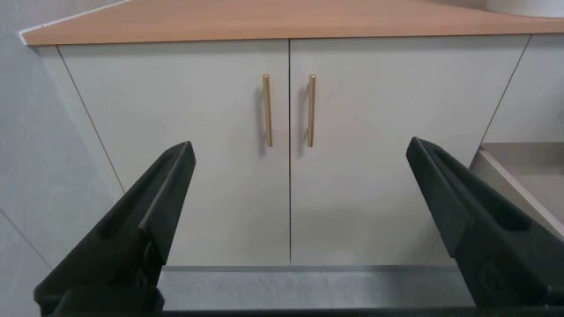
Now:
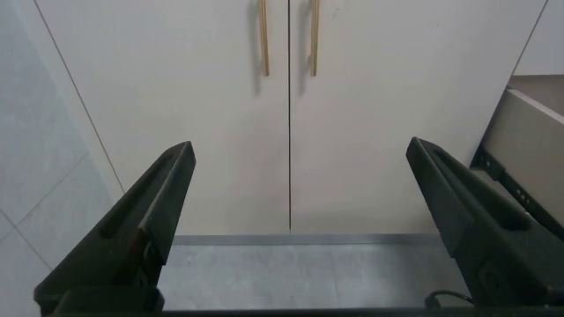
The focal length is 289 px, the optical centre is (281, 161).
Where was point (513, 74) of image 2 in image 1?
[482, 141]
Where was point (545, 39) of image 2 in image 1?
[507, 116]
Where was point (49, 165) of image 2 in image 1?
[82, 220]
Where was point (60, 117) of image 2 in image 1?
[90, 176]
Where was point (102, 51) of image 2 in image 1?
[128, 124]
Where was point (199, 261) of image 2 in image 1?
[208, 286]
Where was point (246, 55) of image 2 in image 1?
[252, 127]
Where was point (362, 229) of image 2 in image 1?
[355, 260]
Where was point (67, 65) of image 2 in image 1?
[97, 135]
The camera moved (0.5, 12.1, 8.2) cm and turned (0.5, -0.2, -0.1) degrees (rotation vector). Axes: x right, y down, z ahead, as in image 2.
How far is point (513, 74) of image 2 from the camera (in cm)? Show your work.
Same point in image 1: (482, 141)
Lens distortion: small
Corrected for the turn = (482, 141) rotated by (-0.5, 0.2, 0.1) degrees = (483, 144)
Disparity in y = 144 - 74 = 70 px
Pixels from centre = 144 - 161 = -17 px
Depth = (focal length × move down - pixels from centre × move ahead) / disparity = (289 × 12.1 - (-17) × 8.2) / 70 = (3496.9 - (-139.4)) / 70 = 3636.3 / 70 = 51.9 cm
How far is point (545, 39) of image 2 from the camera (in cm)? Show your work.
Same point in image 1: (507, 116)
Lens distortion: small
Corrected for the turn = (507, 116) rotated by (-0.5, 0.2, 0.1) degrees = (508, 119)
Disparity in y = 119 - 39 = 80 px
Pixels from centre = 119 - 161 = -42 px
Depth = (focal length × move down - pixels from centre × move ahead) / disparity = (289 × 12.1 - (-42) × 8.2) / 80 = (3496.9 - (-344.4)) / 80 = 3841.3 / 80 = 48.0 cm
